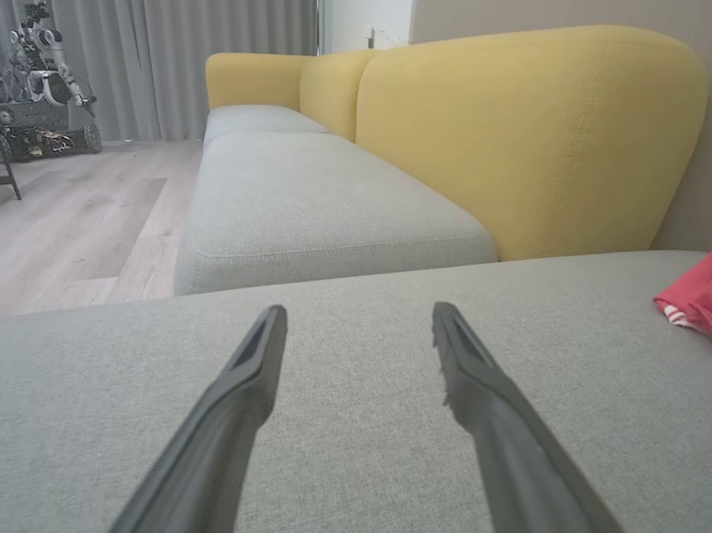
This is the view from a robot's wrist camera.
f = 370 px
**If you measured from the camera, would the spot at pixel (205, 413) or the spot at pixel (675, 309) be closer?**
spot at pixel (205, 413)

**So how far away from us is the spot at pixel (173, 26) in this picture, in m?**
2.99

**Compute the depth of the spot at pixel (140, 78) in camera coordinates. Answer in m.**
3.06

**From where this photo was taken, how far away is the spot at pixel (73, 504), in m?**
0.18

